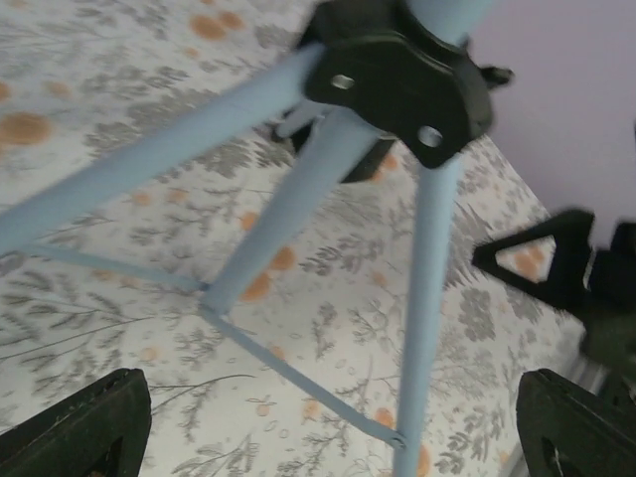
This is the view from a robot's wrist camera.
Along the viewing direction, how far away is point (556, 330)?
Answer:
52.3 centimeters.
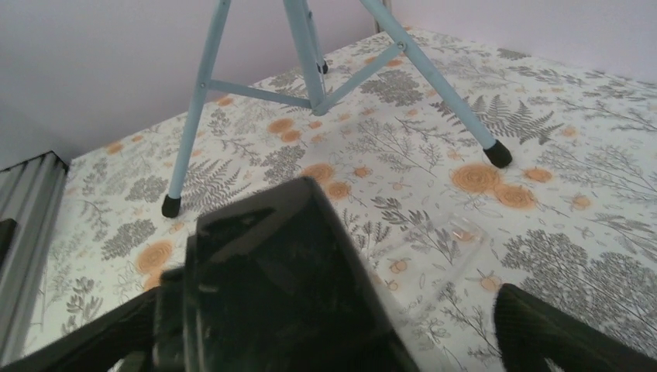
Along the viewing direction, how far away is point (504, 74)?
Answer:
47.6 centimeters.
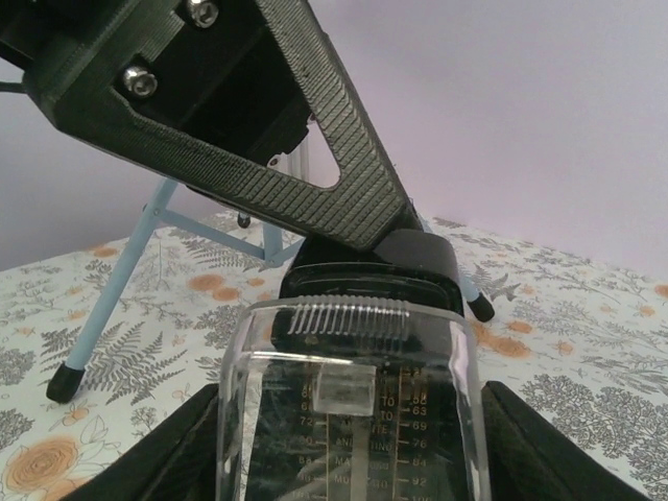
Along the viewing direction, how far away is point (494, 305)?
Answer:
46.5 centimeters.
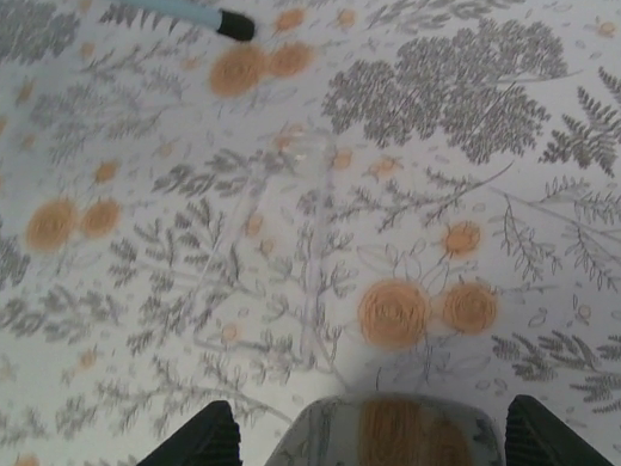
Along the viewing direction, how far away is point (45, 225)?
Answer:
38.8 centimeters.
